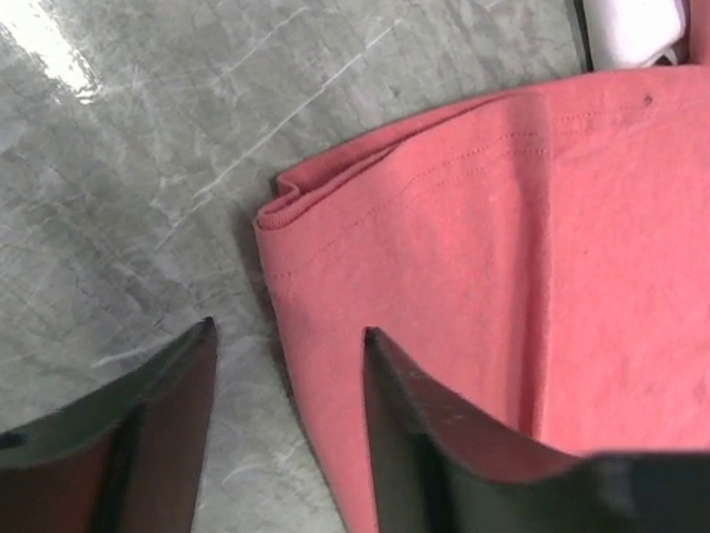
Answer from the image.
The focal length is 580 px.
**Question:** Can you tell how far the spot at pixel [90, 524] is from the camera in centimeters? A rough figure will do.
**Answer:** Approximately 7 centimeters

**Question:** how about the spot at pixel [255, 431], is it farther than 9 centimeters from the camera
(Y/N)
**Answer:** Y

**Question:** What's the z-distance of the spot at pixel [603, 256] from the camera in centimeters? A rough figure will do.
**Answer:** Approximately 28 centimeters

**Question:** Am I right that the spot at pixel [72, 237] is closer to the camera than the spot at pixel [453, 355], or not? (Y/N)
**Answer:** Y

